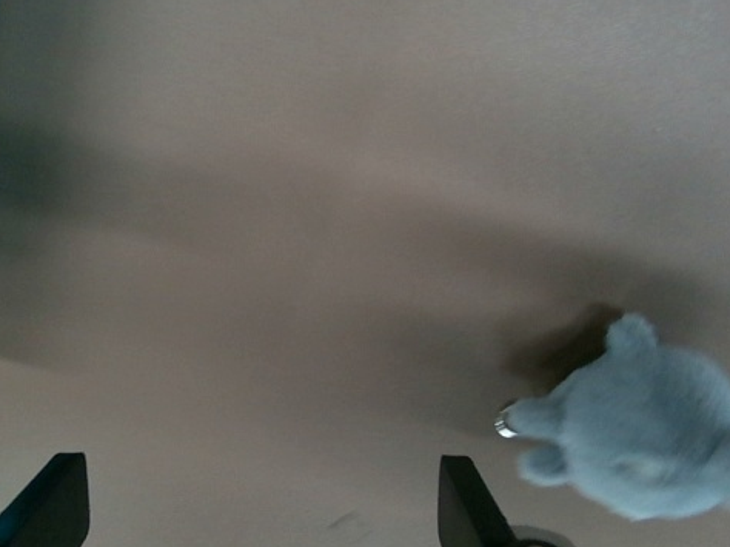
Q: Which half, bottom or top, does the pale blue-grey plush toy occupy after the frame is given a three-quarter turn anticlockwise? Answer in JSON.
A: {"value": "bottom"}
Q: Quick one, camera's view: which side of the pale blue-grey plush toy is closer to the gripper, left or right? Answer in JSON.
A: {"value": "left"}
